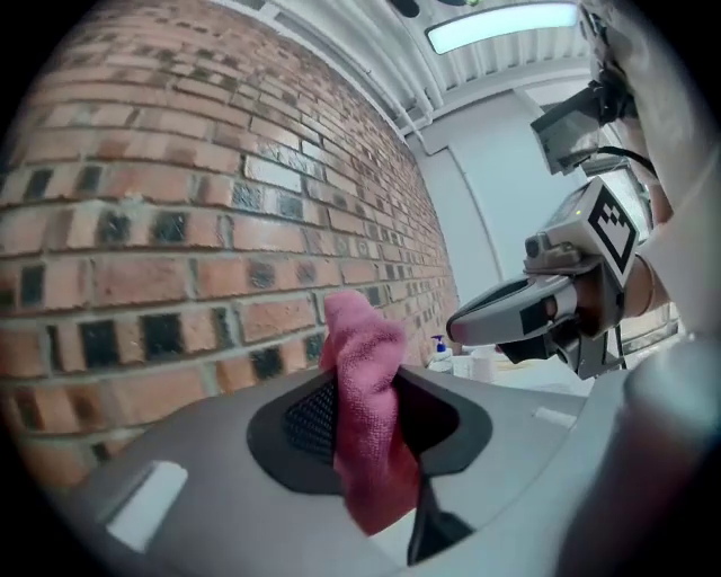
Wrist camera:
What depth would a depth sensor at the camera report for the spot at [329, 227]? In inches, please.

13 in

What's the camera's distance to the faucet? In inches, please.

no faucet in view

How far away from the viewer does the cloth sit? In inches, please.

4 in

